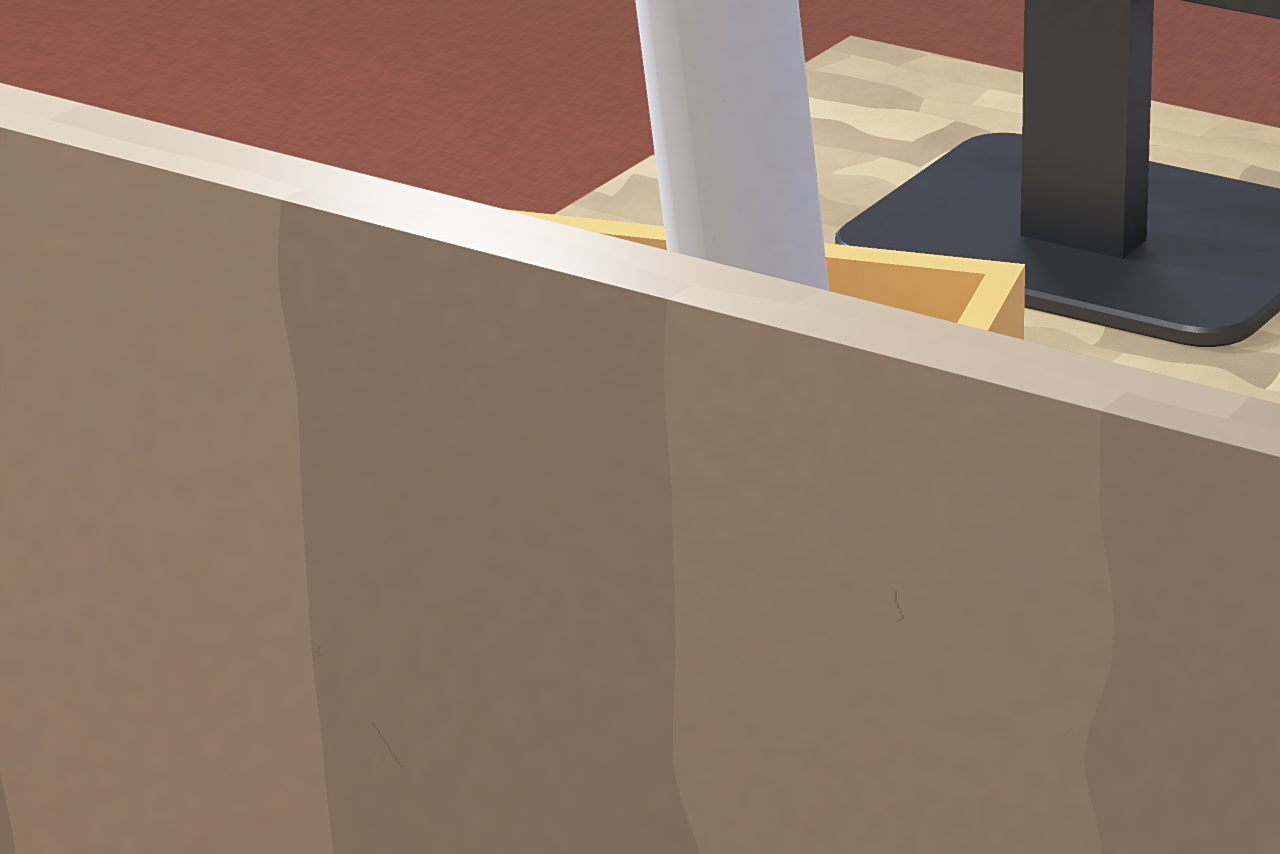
Question: Which is closer to the camera if you compare the spot at (205, 460) and the spot at (1046, 2)?
Answer: spot at (205, 460)

Question: camera to the spot at (460, 486) distance pls
Answer in m. Round it.
Answer: 0.9

Question: Does the spot at (1000, 59) appear closer to the camera than the spot at (1220, 251) in this picture?
Answer: No.

Question: Depth check: which is nearer the camera, the spot at (83, 426) or the spot at (1183, 169)?
Answer: spot at (83, 426)

